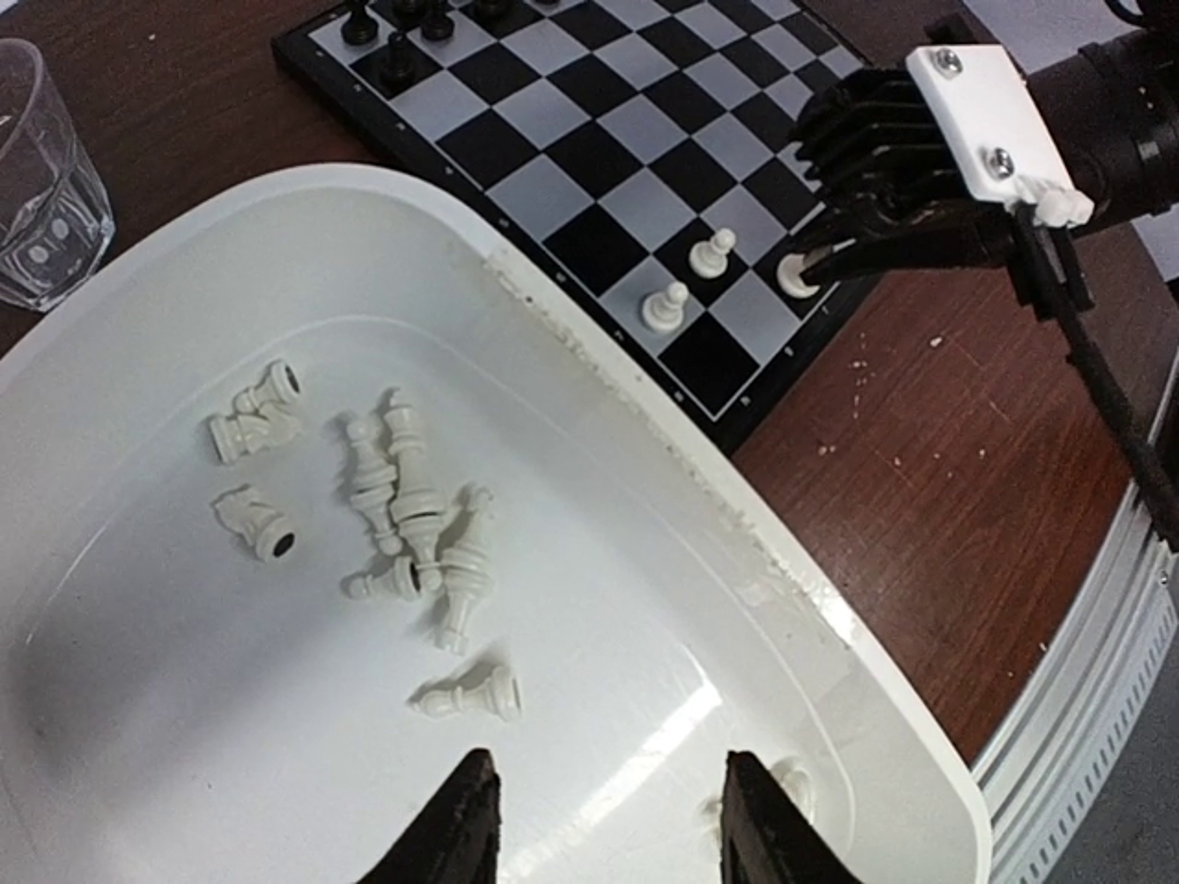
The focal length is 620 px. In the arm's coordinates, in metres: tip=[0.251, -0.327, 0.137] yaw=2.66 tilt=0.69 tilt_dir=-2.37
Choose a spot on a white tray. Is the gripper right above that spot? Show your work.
White tray: at (207, 722)
Where the gripper would land: (524, 685)
Gap right in the picture ≈ -0.117 m
Gap up in the picture ≈ -0.020 m
Picture right, in the arm's axes = (cos(yaw), sin(yaw)) = (cos(2.66), sin(2.66)) = (-0.886, 0.463)
Picture up, in the arm's axes = (-sin(yaw), cos(yaw)) = (-0.463, -0.886)
Move = gap right × picture right + gap up × picture up = -0.117 × (-0.886, 0.463) + (-0.020) × (-0.463, -0.886) = (0.113, -0.036) m
Target = tip + move = (0.251, -0.327) + (0.113, -0.036) = (0.364, -0.363) m
Distance to move = √(0.113² + (-0.036)²) = 0.119 m
Lined up (within 0.02 m)? 0.119 ≥ 0.02, so no
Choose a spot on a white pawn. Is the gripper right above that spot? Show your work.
White pawn: at (710, 256)
Where the gripper would land: (524, 685)
Gap right in the picture ≈ 0.065 m
Gap up in the picture ≈ 0.164 m
Picture right, in the arm's axes = (cos(yaw), sin(yaw)) = (cos(2.66), sin(2.66)) = (-0.886, 0.463)
Picture up, in the arm's axes = (-sin(yaw), cos(yaw)) = (-0.463, -0.886)
Move = gap right × picture right + gap up × picture up = 0.065 × (-0.886, 0.463) + 0.164 × (-0.463, -0.886) = (-0.134, -0.115) m
Target = tip + move = (0.251, -0.327) + (-0.134, -0.115) = (0.117, -0.442) m
Distance to move = √((-0.134)² + (-0.115)²) = 0.177 m
Lined up (within 0.02 m)? 0.177 ≥ 0.02, so no
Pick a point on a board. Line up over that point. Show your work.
Board: at (612, 129)
Where the gripper would land: (524, 685)
Gap right in the picture ≈ 0.026 m
Gap up in the picture ≈ 0.228 m
Picture right, in the arm's axes = (cos(yaw), sin(yaw)) = (cos(2.66), sin(2.66)) = (-0.886, 0.463)
Picture up, in the arm's axes = (-sin(yaw), cos(yaw)) = (-0.463, -0.886)
Move = gap right × picture right + gap up × picture up = 0.026 × (-0.886, 0.463) + 0.228 × (-0.463, -0.886) = (-0.129, -0.190) m
Target = tip + move = (0.251, -0.327) + (-0.129, -0.190) = (0.122, -0.517) m
Distance to move = √((-0.129)² + (-0.190)²) = 0.230 m
Lined up before the move (within 0.02 m)? 0.230 ≥ 0.02, so no
